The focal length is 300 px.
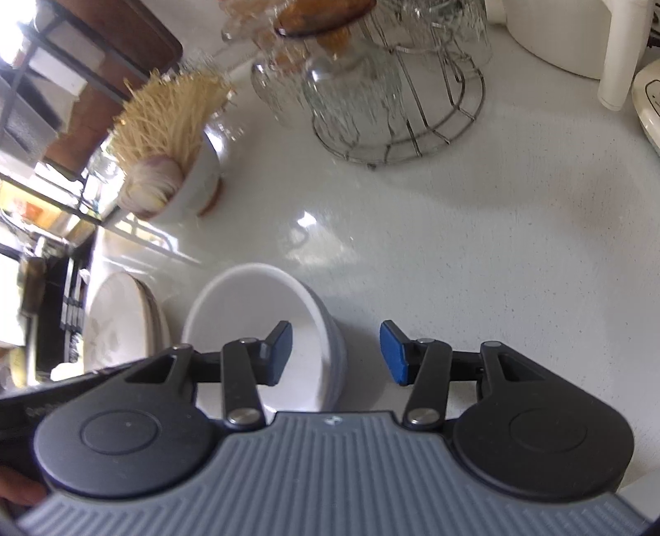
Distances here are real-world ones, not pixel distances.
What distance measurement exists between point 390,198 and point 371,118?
6.5 cm

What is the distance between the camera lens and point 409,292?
20.3 centimetres

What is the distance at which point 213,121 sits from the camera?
0.39 m

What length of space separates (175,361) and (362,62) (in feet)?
0.60

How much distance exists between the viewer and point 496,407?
2.09 inches

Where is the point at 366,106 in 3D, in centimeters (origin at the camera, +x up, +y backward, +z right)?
(9.7, -18.4, 2.2)

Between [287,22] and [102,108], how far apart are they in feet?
1.31

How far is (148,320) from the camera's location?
0.23 m

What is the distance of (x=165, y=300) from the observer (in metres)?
0.31

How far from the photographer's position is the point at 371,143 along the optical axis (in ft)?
0.82

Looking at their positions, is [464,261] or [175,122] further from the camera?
[175,122]

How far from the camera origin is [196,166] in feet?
0.83

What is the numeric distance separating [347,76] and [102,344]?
0.40m

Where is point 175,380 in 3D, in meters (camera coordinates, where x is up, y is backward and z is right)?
(-0.032, -0.063, -0.039)

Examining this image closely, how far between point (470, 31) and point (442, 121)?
0.08 metres

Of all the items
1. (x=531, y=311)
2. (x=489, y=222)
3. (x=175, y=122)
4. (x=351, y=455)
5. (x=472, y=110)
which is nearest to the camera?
(x=351, y=455)

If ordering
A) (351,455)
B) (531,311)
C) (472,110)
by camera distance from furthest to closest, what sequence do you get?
(472,110), (531,311), (351,455)

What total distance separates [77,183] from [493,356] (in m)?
0.71

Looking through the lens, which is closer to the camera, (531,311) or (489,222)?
(531,311)

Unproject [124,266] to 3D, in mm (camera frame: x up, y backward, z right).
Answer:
(-20, -388, -321)

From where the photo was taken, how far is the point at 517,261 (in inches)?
6.92

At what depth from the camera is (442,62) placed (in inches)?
9.08
